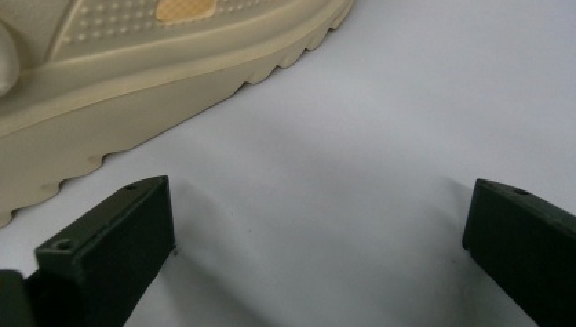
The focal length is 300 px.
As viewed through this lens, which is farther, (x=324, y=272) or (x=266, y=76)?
(x=266, y=76)

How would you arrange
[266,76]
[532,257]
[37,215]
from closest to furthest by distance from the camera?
[532,257] < [37,215] < [266,76]

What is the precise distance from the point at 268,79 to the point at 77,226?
12.3 centimetres

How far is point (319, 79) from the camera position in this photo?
0.164 metres

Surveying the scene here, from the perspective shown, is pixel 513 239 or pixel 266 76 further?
pixel 266 76

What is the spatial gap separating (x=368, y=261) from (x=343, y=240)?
0.012 metres

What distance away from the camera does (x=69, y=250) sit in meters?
0.054

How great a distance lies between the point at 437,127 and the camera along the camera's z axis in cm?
14.9

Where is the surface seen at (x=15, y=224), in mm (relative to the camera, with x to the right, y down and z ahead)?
(-105, 24, 115)

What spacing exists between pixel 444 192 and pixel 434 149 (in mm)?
22

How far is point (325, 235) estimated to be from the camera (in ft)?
0.410

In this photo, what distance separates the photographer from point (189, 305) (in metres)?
0.098

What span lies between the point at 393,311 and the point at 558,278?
59 millimetres

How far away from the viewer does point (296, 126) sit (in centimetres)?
15.0

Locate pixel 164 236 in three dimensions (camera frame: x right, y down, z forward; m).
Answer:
(-0.035, 0.021, 0.086)

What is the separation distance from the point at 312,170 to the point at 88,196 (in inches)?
3.74

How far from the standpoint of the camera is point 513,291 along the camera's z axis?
2.99 inches

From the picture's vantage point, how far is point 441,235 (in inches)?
4.53

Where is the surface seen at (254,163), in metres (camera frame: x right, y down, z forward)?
(-0.016, 0.000, 0.142)

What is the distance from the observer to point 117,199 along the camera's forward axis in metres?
0.075

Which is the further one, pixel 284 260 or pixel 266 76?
pixel 266 76

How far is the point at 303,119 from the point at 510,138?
0.101 metres

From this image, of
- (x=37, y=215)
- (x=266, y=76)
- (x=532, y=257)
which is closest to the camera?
(x=532, y=257)
